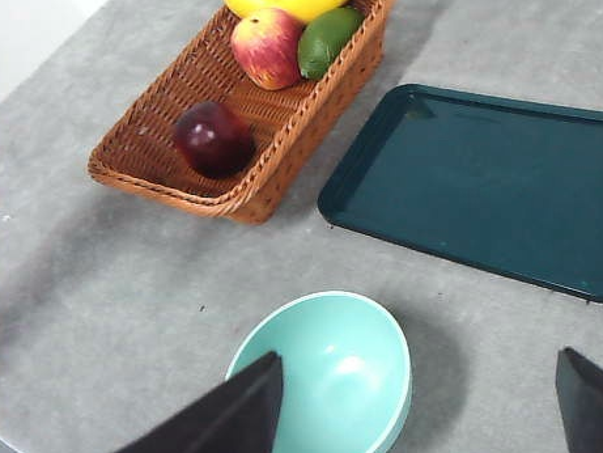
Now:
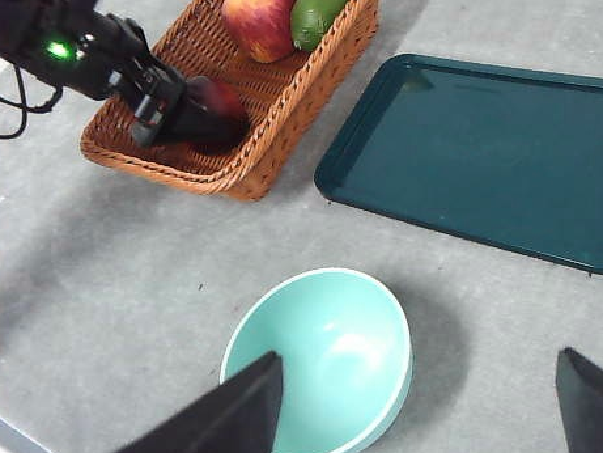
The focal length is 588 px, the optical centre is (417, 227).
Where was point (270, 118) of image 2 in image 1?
[276, 143]
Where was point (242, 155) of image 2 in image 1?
[248, 179]
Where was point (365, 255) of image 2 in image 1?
[366, 280]
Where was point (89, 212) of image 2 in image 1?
[93, 232]
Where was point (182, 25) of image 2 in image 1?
[192, 52]
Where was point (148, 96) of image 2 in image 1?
moved
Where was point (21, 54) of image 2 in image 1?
moved
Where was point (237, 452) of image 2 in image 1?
on the gripper
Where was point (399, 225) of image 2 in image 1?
[400, 250]
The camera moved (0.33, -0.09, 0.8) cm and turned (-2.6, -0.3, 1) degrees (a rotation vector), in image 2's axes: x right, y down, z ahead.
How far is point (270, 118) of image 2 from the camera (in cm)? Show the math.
Match in image 1: (276, 143)
Lens distortion: small
With the camera's turn undone = (276, 143) rotated by (2.6, 0.3, -1) degrees = (277, 118)
Shift in x = 277 - 270 = 7 px, too small to triangulate
Depth: about 46.2 cm
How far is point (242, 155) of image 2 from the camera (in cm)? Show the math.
Match in image 1: (248, 179)
Lens distortion: small
With the camera's turn undone = (248, 179) rotated by (2.6, 0.3, -1) degrees = (250, 155)
Shift in x = 250 - 242 = 8 px, too small to triangulate
Depth: about 45.0 cm
